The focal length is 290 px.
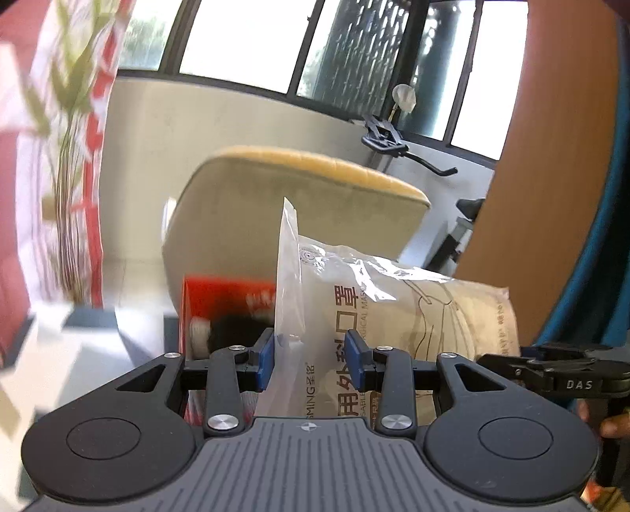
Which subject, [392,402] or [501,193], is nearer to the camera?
[392,402]

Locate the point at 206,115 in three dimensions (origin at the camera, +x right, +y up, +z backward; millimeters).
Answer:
(-533, 770, -1298)

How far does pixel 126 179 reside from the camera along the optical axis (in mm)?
1266

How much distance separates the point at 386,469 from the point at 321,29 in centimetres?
206.5

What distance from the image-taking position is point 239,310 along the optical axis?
423 mm

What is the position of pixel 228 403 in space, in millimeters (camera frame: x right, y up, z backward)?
(-21, -35, -68)

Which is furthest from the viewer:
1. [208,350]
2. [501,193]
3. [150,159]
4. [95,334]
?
[150,159]

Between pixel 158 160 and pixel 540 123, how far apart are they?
5.182 ft

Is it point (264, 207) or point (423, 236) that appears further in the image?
point (423, 236)

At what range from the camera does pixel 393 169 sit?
63.72 inches

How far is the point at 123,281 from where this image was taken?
4.421 feet

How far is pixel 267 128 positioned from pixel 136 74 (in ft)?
2.667

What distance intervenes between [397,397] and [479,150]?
67.69 inches

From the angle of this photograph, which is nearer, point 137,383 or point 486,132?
point 137,383

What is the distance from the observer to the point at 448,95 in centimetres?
149.2

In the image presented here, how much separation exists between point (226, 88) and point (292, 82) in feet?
1.346

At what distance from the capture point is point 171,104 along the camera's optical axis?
46.79 inches

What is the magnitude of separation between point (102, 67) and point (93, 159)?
23.2 cm

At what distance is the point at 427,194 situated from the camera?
1477 mm

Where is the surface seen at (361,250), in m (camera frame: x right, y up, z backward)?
(0.087, 0.026, -0.499)

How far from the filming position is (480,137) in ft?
4.399

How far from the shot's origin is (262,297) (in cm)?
42.6

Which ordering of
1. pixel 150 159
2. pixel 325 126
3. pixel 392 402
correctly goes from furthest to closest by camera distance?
pixel 325 126, pixel 150 159, pixel 392 402
